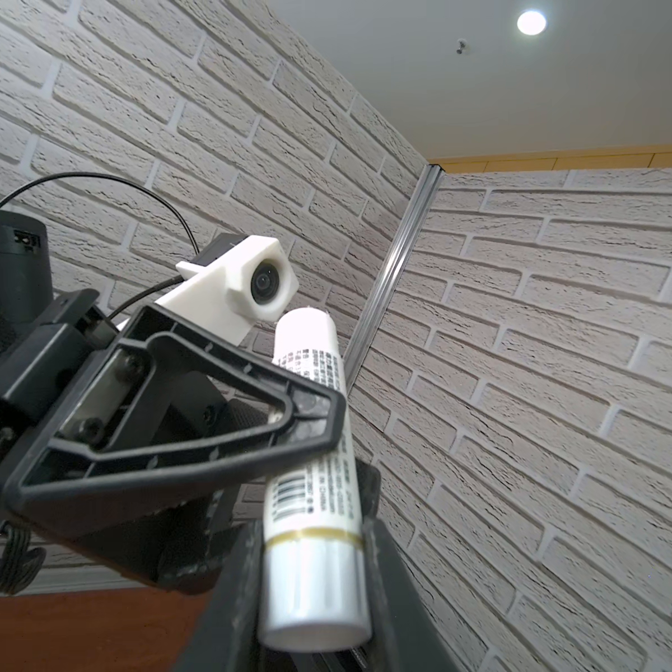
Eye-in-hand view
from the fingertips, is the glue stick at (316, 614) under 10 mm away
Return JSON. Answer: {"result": false}
